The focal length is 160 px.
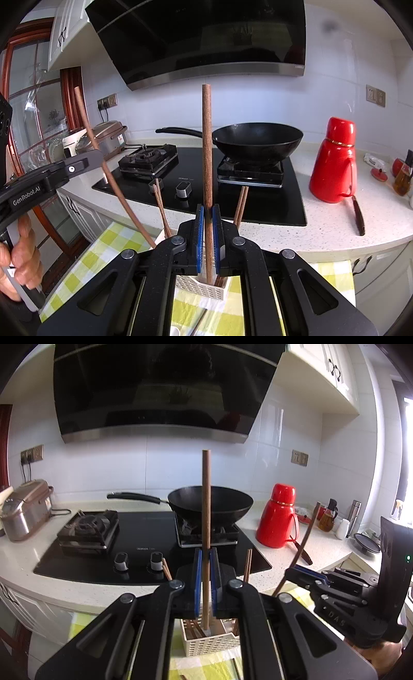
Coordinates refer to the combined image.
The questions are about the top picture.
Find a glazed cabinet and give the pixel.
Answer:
[34, 108]

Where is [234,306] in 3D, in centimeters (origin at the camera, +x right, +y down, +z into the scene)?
(6.0, 29.7, 25.3)

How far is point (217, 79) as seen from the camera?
2.296ft

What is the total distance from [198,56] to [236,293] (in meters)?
0.819

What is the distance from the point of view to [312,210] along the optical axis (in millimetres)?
358

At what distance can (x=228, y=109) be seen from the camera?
76.1cm

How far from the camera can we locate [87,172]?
2.377ft

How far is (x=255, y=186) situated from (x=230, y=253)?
16.80 inches

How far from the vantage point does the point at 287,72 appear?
0.515 meters

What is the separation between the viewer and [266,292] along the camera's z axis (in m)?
0.045

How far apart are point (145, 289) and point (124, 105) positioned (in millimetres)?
1167

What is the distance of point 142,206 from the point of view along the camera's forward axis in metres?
0.449

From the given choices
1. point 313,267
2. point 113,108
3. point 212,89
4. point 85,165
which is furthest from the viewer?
point 113,108

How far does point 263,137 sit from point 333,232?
42.6cm

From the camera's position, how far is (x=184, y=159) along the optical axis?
0.716m

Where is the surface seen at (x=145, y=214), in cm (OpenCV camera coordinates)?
(-17.6, 12.4, 41.5)

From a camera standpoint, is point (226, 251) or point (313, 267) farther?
point (313, 267)

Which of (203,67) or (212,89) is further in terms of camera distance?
(212,89)
